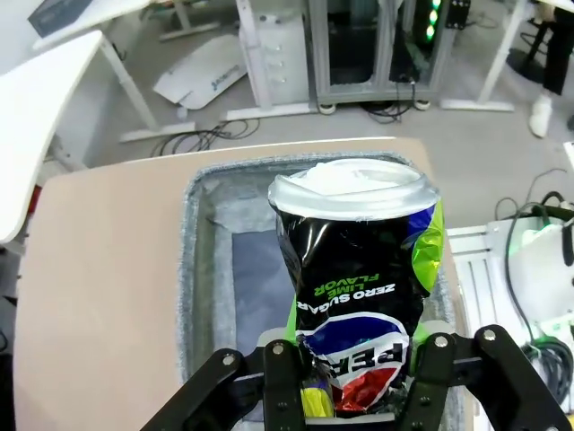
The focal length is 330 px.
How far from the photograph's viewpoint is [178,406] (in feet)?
0.276

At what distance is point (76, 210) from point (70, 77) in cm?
40.3

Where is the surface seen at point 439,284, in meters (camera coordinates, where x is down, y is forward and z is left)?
(0.054, 0.254, -0.130)

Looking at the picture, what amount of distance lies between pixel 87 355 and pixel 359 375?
366 millimetres

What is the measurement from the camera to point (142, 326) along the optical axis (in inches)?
13.15

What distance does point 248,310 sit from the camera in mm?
326

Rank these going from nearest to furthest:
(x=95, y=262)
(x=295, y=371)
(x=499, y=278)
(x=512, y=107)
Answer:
(x=295, y=371) < (x=95, y=262) < (x=499, y=278) < (x=512, y=107)

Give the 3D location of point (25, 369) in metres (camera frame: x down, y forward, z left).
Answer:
(0.209, 0.313, 0.367)

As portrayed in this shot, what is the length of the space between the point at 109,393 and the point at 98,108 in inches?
77.26

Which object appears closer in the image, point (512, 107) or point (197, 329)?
point (197, 329)

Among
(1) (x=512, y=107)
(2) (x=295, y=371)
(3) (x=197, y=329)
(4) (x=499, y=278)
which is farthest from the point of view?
(1) (x=512, y=107)

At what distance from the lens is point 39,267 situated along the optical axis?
37.7cm

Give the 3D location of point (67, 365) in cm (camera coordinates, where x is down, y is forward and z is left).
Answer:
(18.3, 31.7, 27.8)

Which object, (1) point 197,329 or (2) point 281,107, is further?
(2) point 281,107

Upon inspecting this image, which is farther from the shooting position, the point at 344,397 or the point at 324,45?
the point at 324,45

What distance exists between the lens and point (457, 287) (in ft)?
1.030

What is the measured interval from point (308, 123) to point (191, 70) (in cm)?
79.8

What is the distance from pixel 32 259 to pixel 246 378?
18.46 inches

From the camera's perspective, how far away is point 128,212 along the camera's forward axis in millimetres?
398

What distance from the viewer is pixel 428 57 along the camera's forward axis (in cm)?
128.8

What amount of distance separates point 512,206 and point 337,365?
5.106 ft

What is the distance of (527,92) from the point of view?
1.551 m

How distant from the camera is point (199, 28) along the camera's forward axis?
201.1 cm
